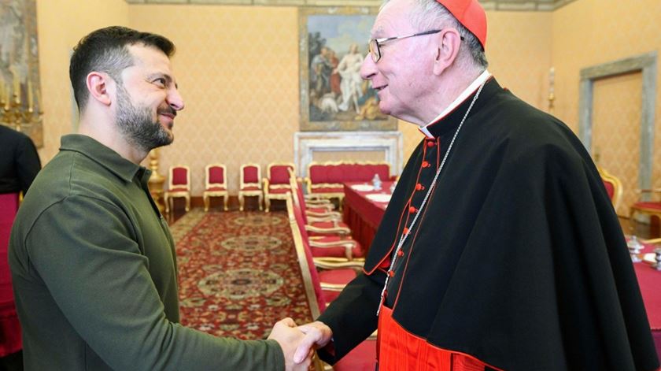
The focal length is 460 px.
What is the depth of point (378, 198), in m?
5.369
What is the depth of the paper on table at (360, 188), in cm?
659.4
